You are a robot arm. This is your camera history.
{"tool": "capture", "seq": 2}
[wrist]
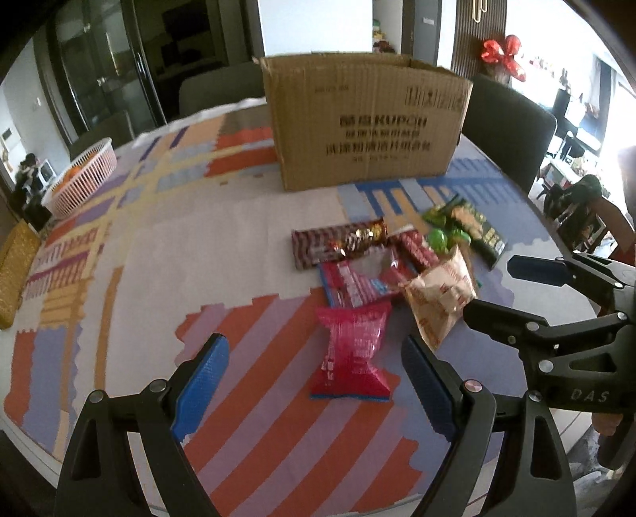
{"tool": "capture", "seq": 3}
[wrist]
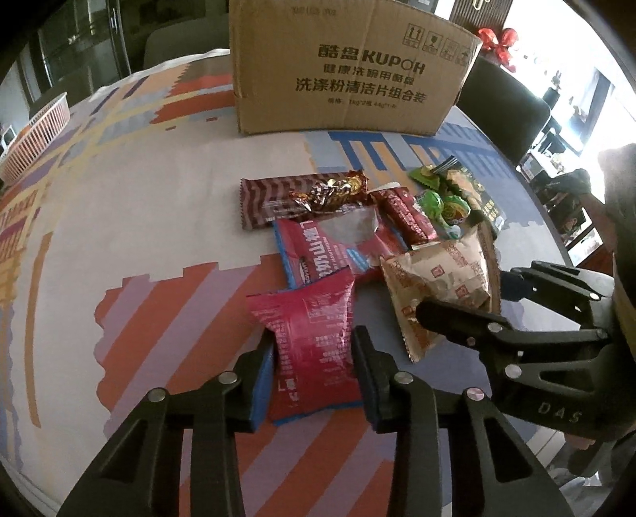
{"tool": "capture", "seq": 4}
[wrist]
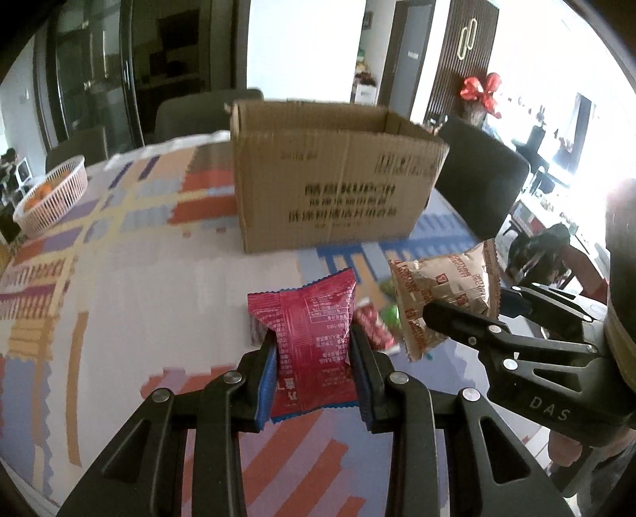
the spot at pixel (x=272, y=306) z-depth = 4.6 inches
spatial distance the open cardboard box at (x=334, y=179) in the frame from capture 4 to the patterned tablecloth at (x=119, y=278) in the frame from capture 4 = 11.4 inches
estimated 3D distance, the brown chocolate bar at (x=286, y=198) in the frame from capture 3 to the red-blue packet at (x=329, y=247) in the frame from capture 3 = 2.0 inches
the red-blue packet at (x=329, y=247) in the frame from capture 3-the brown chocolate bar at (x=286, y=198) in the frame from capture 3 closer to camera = the red-blue packet
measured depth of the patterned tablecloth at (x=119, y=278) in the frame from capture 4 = 9.5 inches
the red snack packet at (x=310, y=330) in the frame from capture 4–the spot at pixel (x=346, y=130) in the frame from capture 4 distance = 12.7 inches
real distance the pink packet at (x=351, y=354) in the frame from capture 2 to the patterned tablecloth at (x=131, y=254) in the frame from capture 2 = 11.4 inches
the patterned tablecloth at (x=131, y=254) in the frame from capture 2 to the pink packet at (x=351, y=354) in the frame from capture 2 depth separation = 4.0 inches
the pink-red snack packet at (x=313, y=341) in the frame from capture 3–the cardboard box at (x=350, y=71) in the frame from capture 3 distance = 8.2 inches
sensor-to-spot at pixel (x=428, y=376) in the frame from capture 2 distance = 3.1 inches
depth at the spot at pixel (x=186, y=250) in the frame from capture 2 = 9.7 inches
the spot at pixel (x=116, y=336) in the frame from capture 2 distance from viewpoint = 7.5 inches
